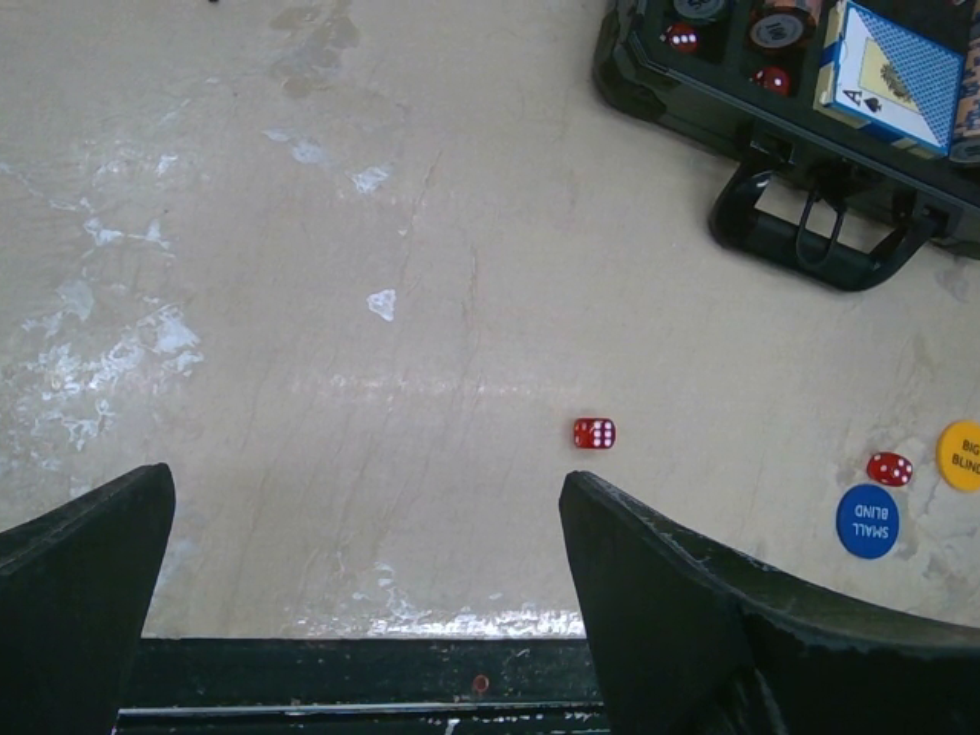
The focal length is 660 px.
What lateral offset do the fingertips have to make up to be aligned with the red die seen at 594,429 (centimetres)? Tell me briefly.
Probably 11.9 centimetres right.
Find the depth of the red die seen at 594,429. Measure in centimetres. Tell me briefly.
That's 37.6 centimetres.
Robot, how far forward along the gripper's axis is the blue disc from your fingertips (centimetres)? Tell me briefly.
That'd be 13.9 centimetres.
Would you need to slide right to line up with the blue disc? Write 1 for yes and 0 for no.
1
